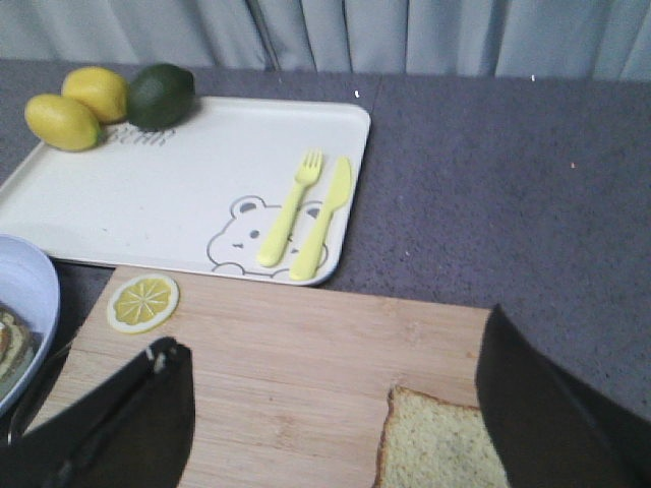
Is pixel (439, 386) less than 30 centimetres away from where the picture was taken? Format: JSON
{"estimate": false}
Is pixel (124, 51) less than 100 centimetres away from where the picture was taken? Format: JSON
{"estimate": true}
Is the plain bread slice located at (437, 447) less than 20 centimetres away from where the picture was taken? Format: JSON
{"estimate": false}
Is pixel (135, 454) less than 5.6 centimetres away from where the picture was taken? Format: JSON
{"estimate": false}
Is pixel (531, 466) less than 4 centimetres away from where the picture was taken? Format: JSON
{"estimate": false}
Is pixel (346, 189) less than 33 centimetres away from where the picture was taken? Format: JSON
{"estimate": false}
